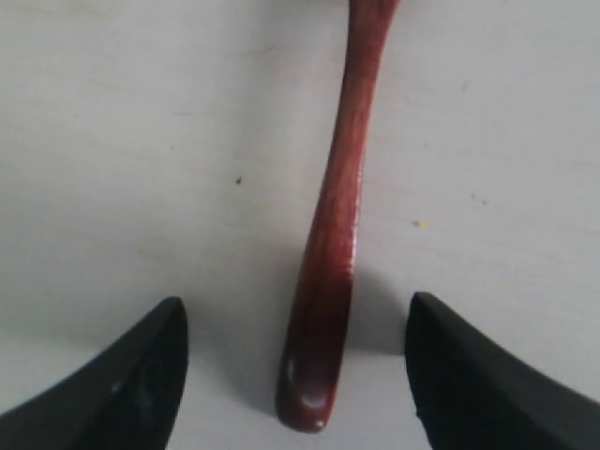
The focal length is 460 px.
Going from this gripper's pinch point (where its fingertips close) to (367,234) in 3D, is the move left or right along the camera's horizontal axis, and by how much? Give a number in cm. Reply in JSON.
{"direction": "right", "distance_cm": 1.9}

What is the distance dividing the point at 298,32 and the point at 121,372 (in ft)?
0.30

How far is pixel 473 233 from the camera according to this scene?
127 mm

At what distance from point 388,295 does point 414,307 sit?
0.02 meters

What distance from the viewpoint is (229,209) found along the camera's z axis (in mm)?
126

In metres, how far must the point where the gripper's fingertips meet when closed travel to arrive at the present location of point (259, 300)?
0.01

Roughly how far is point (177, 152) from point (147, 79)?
0.068ft

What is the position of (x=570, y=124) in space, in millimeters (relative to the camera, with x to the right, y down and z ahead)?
(72, -21, 124)

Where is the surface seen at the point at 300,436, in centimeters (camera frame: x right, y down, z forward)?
(0.1, 6.5, 13.2)

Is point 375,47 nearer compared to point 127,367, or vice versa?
point 127,367

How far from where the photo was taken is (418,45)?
0.12 metres

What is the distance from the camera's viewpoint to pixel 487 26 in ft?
0.40

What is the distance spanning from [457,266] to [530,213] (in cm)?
2.4

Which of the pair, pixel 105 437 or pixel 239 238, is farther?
pixel 239 238

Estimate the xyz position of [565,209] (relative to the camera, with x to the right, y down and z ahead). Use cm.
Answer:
(7.2, 0.1, 12.6)

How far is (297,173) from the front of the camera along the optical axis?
0.12m

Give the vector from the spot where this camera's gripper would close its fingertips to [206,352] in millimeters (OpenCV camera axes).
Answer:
(-25, 9, 10)

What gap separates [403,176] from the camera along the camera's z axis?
0.12m

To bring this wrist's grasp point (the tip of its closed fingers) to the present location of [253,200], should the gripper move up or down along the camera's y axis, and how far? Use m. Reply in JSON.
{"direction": "up", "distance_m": 0.033}

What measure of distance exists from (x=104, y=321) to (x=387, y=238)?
0.08 metres

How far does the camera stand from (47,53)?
4.84 inches

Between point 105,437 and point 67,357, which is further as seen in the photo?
point 67,357

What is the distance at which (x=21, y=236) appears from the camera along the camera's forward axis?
0.13 m

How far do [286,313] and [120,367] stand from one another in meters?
0.06

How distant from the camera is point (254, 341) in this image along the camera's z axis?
12.9 centimetres
